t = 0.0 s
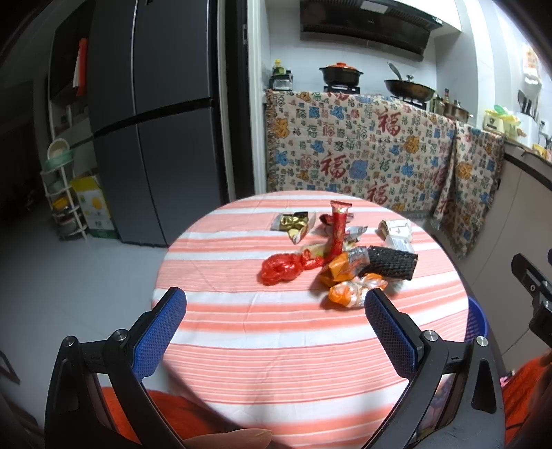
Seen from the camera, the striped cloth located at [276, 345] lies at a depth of 25.3cm.
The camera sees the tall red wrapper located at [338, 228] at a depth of 36.3cm.
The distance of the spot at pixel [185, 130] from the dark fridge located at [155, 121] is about 15.5cm.
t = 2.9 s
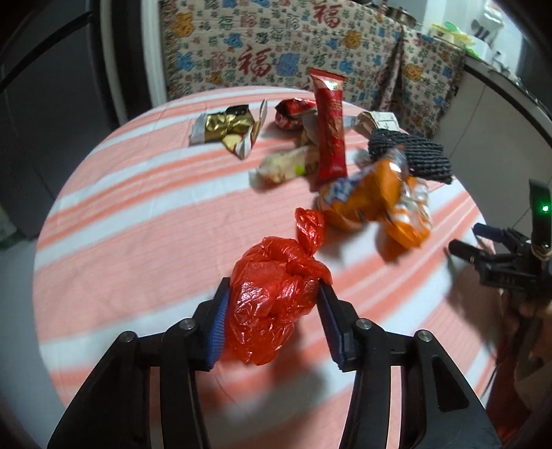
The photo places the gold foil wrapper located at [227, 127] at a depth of 23.4cm.
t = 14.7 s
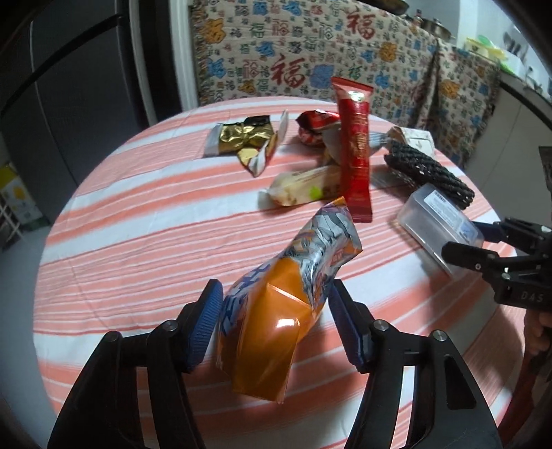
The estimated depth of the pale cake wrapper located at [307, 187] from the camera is 17.2cm.
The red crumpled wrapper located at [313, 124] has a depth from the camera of 20.7cm.
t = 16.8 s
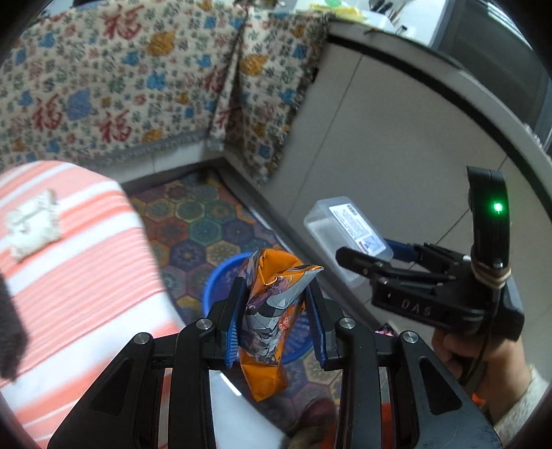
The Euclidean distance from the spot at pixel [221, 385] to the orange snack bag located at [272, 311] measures 9.8cm.
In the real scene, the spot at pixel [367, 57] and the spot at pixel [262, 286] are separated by 58.2cm, point to point.
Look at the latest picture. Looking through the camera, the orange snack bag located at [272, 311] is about 9.0cm away.
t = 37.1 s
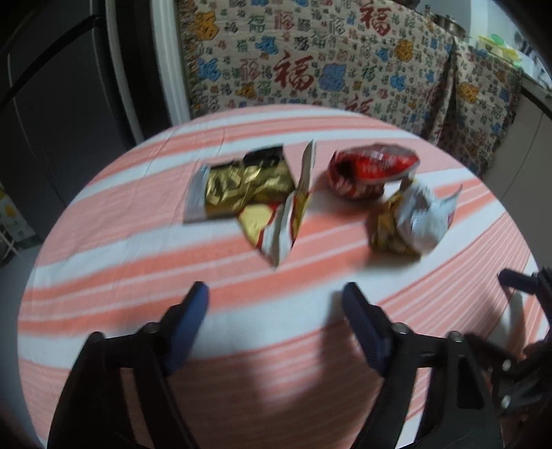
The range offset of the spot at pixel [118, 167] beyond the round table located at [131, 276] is 8.2cm.
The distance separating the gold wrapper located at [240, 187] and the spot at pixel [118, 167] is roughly 18.4cm.
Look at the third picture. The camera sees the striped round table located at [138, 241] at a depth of 15.5cm.
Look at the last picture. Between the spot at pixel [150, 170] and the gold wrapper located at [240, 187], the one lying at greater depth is the spot at pixel [150, 170].
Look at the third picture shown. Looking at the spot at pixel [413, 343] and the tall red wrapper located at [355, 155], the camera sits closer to the spot at pixel [413, 343].
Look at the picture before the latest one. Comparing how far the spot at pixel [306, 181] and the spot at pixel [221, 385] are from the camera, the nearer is the spot at pixel [221, 385].
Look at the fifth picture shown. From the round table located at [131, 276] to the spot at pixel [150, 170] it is 12.6cm.
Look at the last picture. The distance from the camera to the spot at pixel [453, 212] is 9.8cm.
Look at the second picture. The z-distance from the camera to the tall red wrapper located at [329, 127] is 18.0cm.
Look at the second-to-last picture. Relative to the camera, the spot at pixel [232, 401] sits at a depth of 11.8cm.
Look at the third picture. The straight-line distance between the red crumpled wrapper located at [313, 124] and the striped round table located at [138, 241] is 20.8cm.
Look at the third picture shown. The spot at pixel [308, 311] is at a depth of 8.6cm.
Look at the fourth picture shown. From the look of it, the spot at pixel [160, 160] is 71.4cm from the camera.
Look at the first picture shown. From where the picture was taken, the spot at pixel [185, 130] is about 73.7cm away.
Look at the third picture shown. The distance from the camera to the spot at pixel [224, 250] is 15.4cm.
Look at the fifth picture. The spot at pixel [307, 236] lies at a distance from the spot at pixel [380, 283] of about 6.0cm.
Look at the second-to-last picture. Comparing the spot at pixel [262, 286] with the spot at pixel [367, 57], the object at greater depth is the spot at pixel [367, 57].
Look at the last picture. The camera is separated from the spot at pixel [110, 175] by 19.5cm.
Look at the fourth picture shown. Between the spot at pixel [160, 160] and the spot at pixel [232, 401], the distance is 82.4cm.
